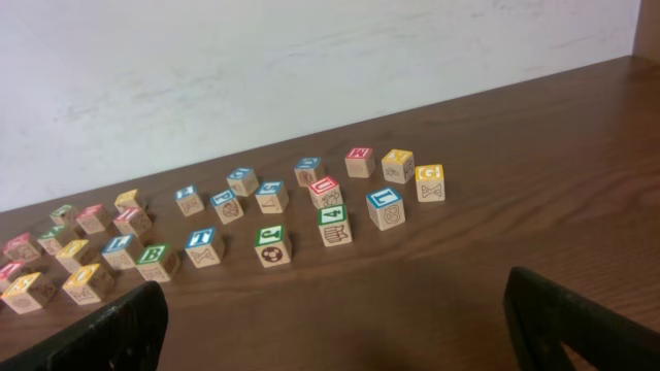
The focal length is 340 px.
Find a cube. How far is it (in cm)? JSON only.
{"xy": [333, 215], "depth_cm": 35.0}
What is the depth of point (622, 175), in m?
0.340
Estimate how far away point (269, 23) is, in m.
0.511
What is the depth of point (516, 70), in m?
0.564
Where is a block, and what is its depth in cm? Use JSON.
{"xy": [384, 200], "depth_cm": 35.0}
